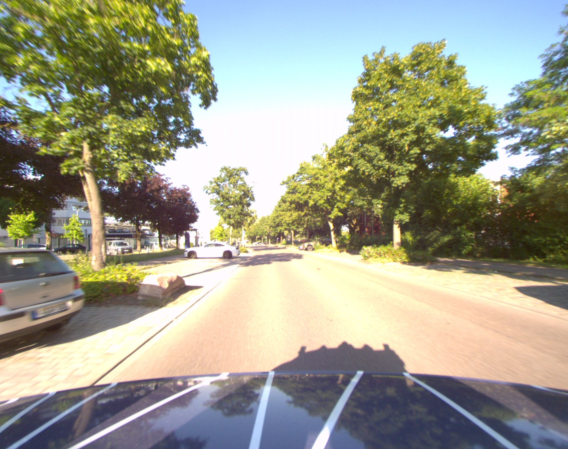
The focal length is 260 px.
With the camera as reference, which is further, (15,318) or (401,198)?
(401,198)

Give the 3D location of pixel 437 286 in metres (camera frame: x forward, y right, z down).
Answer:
(9.50, 5.44, 2.21)

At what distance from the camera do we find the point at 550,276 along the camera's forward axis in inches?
416

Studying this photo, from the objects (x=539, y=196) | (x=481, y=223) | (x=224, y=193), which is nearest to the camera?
(x=539, y=196)

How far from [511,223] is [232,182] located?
27.2 metres

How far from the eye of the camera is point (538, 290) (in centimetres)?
829

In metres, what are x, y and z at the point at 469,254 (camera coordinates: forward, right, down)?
(19.13, 13.10, 2.14)

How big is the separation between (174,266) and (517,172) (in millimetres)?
28267

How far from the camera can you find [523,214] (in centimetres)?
1505

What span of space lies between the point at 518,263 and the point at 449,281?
858 cm

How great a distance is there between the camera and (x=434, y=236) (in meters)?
20.6

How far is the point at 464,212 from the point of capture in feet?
61.3

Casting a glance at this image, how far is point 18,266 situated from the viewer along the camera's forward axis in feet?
11.4

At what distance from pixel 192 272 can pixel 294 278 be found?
5.89 metres

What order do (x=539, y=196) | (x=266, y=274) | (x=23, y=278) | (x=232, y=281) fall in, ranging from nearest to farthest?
(x=23, y=278)
(x=232, y=281)
(x=266, y=274)
(x=539, y=196)

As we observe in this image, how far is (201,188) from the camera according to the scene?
33.4 meters

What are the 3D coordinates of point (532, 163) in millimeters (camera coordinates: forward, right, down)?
(20849, 18539, -4523)

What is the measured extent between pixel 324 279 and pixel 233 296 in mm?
4515

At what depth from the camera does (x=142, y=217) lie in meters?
31.1

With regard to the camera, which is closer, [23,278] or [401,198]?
[23,278]

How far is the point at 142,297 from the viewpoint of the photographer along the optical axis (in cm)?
633

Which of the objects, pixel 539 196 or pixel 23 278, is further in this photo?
pixel 539 196

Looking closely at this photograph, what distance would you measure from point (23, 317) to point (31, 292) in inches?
13.5
